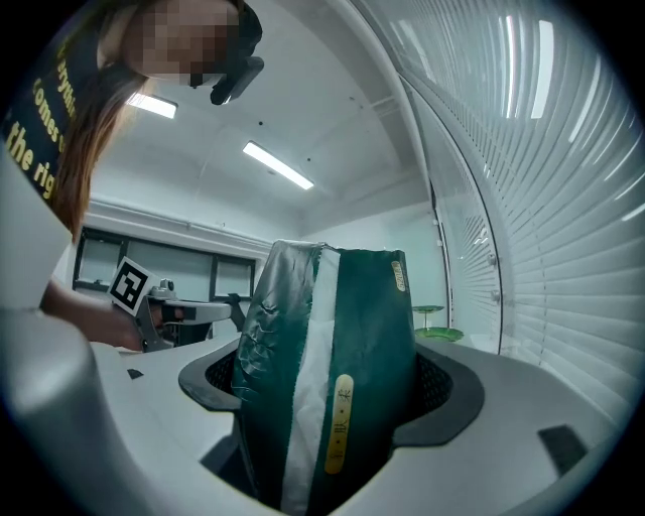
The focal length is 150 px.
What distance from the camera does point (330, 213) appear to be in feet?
12.16

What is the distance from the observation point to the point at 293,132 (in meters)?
2.05

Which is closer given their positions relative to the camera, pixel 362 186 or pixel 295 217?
pixel 362 186

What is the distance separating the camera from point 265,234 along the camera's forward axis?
3.44 m

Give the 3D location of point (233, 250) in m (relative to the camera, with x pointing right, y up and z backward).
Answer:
(-1.861, 0.169, -2.875)

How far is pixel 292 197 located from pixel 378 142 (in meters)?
2.38

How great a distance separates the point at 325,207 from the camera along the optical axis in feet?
12.69

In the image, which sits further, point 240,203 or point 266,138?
point 240,203

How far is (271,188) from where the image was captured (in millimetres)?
3355

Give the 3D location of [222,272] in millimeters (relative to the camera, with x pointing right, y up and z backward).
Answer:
(-2153, -298, -2886)

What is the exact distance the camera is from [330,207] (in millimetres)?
3747

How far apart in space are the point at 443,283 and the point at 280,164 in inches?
119.09

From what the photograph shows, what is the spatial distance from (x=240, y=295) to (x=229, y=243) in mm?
1222

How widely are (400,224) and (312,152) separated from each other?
208.4 centimetres

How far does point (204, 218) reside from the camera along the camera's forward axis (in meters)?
2.38

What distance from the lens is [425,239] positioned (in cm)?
220.1

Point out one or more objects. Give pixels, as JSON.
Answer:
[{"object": "green packet", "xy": [354, 343]}]

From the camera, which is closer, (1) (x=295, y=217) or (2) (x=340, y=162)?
(2) (x=340, y=162)
